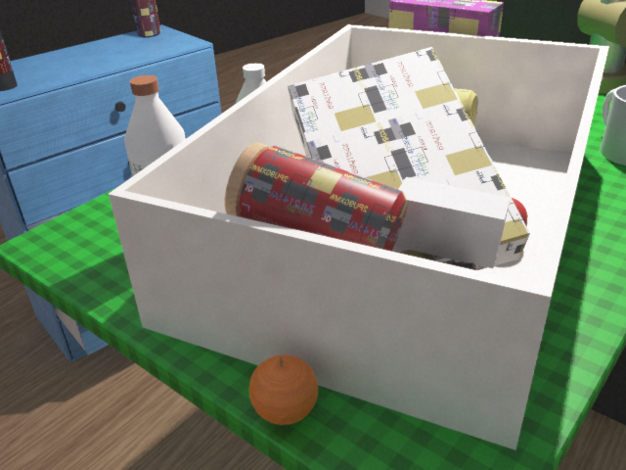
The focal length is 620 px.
Looking through the camera, the spot at (x=379, y=109) is about 730 mm away.
Looking through the camera, the jar @ (x=313, y=197) is about 525 mm away.
Looking through the camera, the spot at (x=581, y=69) is about 905 mm away.
Looking through the camera, the spot at (x=543, y=35) is about 1308 mm away.
